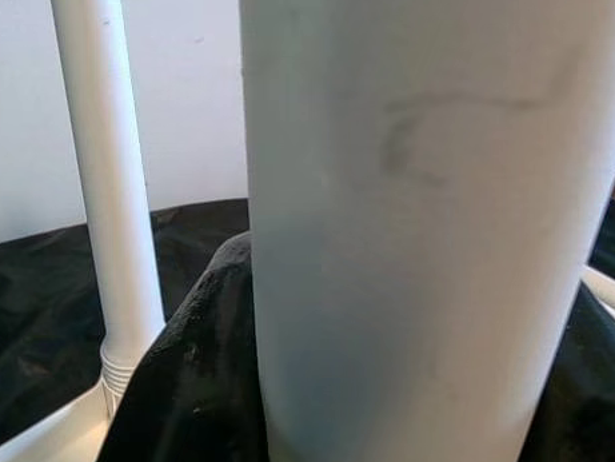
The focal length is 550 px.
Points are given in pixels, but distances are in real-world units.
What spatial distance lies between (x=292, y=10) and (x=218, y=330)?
0.036 meters

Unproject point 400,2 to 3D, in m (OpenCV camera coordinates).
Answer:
(0.008, -0.019, 0.046)

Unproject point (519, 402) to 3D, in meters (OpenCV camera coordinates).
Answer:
(0.022, 0.018, 0.056)

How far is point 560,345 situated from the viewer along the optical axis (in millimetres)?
59

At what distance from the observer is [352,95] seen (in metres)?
0.051

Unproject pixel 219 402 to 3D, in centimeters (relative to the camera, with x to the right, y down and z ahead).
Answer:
(-0.9, 1.7, 5.6)

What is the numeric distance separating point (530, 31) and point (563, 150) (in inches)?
0.48

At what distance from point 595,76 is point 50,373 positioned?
1.496 ft

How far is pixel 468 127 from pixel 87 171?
236mm

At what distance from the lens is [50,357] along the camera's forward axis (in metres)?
0.442

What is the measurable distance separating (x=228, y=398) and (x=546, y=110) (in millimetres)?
42

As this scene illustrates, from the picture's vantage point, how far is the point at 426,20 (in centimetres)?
4.5

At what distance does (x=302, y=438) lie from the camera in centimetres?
5.9

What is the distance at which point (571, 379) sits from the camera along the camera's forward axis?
5.7cm

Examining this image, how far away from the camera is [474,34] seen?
4.5 cm

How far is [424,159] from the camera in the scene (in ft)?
0.167

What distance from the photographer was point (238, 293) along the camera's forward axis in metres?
0.069

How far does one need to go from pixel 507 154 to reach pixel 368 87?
0.014m
